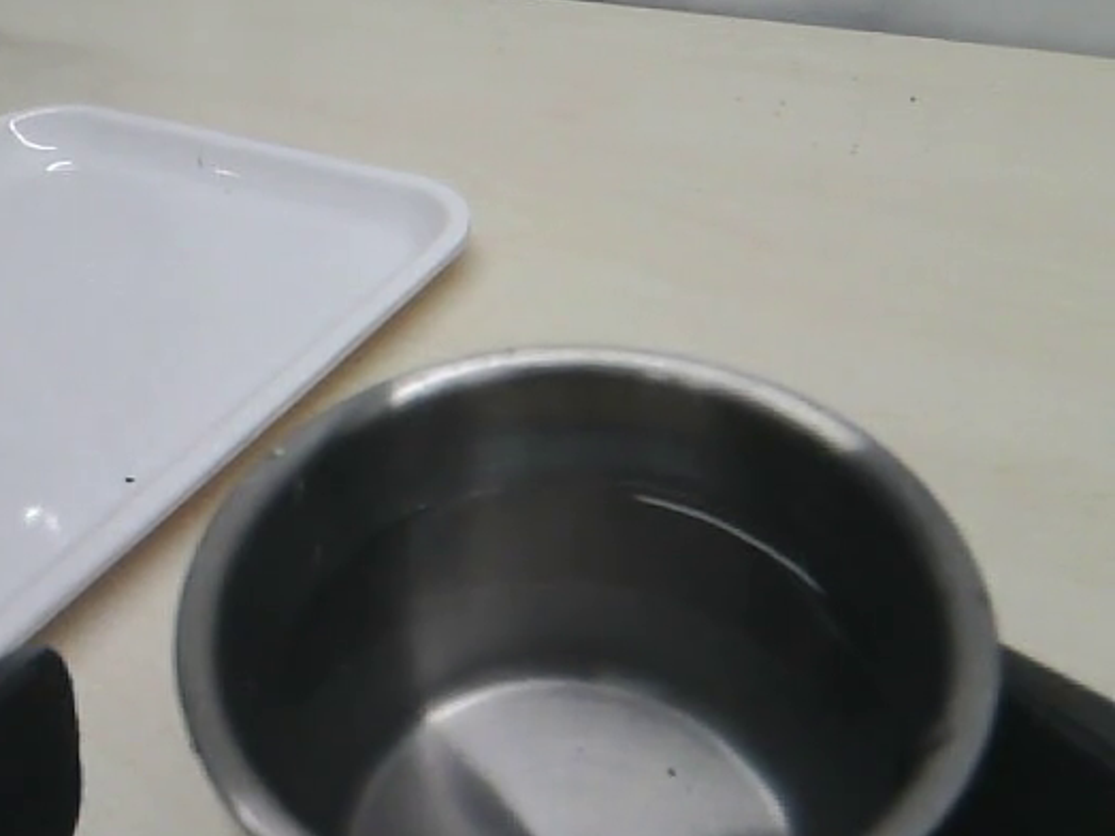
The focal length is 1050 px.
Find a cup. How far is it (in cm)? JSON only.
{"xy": [587, 657], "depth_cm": 14.1}
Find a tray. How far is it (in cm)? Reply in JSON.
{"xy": [28, 333], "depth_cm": 28.7}
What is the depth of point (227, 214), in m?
0.330
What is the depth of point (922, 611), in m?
0.092
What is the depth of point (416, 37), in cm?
44.5
